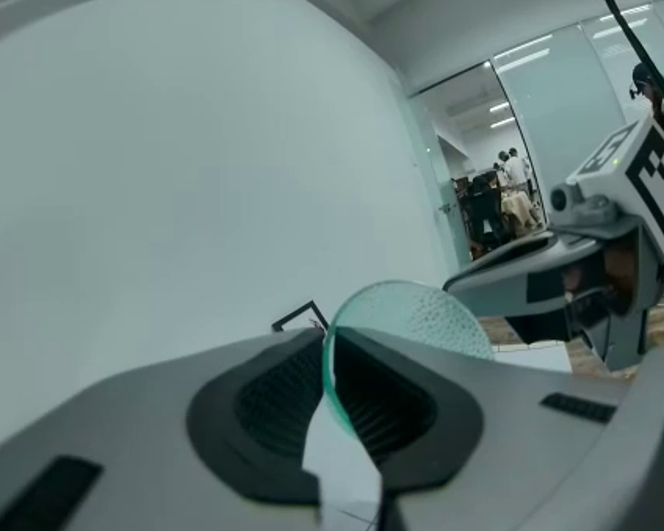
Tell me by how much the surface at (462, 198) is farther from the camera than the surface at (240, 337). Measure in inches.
64.5 inches.
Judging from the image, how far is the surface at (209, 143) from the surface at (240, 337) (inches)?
18.4 inches.
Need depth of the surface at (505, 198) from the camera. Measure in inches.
91.4 inches.
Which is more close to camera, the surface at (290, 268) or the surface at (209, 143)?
The surface at (209, 143).
